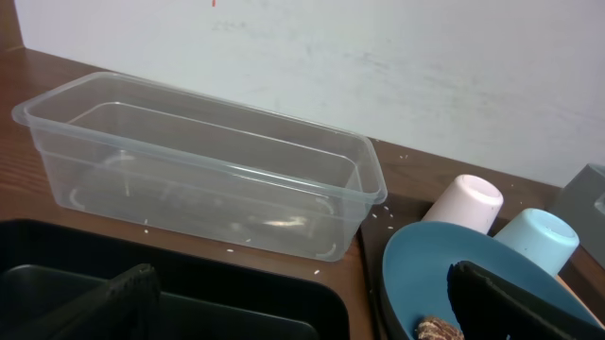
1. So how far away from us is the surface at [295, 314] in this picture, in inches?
10.0 inches.
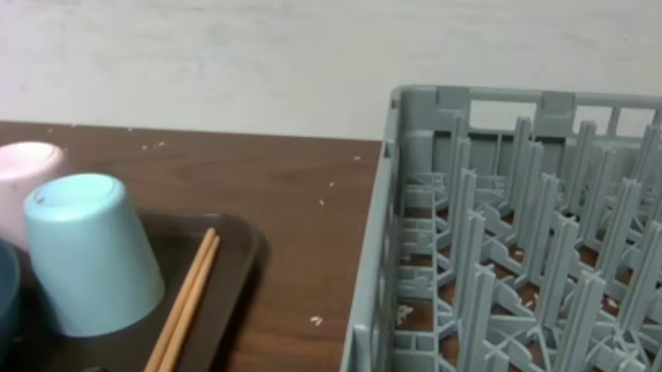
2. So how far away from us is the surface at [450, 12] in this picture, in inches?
21.2 inches.
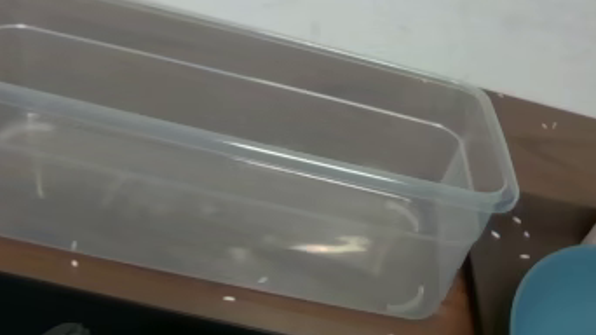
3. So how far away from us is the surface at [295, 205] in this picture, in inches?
10.8 inches.
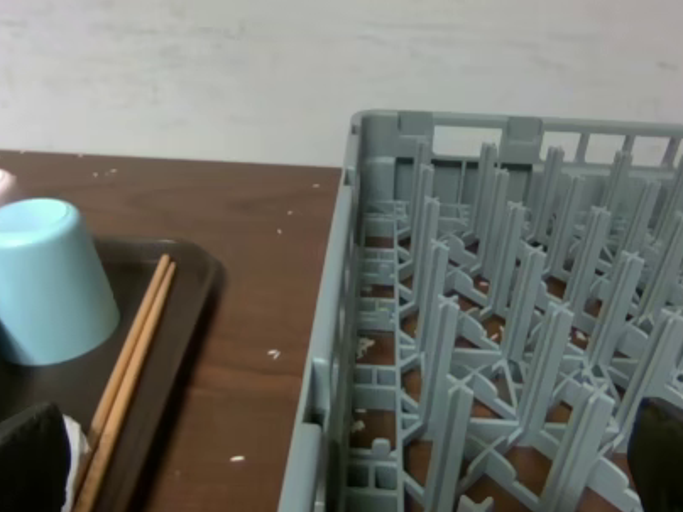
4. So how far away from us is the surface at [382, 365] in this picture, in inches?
12.8 inches.
